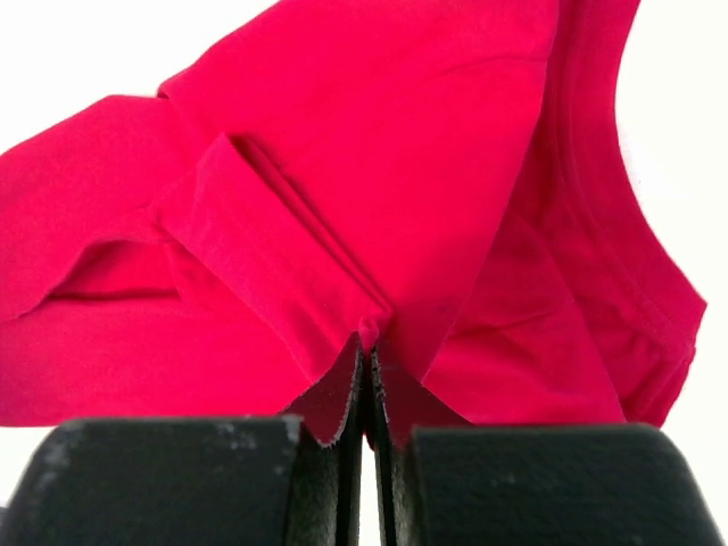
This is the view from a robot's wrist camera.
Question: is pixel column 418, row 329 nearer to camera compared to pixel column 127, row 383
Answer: yes

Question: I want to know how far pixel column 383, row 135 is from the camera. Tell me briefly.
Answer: Depth: 19.3 cm.

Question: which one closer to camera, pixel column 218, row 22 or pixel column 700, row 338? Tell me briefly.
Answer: Pixel column 700, row 338, I think.

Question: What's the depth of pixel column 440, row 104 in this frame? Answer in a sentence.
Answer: It's about 18.3 cm away.

